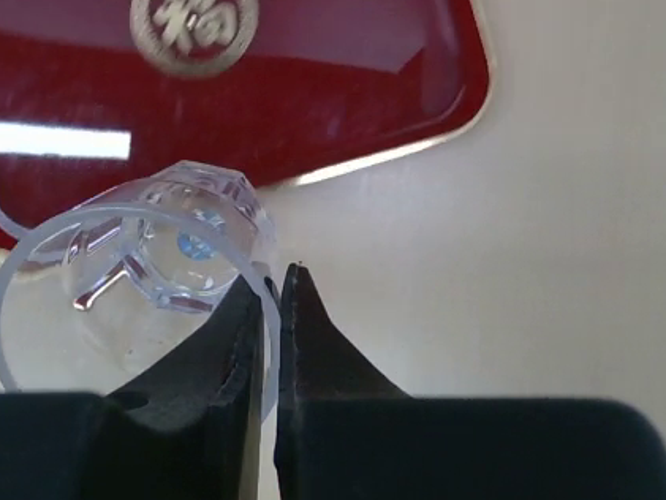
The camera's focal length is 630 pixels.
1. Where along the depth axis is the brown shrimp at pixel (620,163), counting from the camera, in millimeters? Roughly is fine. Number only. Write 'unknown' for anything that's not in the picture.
unknown
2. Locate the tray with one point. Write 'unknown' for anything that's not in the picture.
(312,8)
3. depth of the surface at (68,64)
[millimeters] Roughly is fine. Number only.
263
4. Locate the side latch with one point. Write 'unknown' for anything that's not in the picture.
unknown
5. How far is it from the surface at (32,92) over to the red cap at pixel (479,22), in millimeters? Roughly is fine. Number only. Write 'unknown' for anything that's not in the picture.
unknown
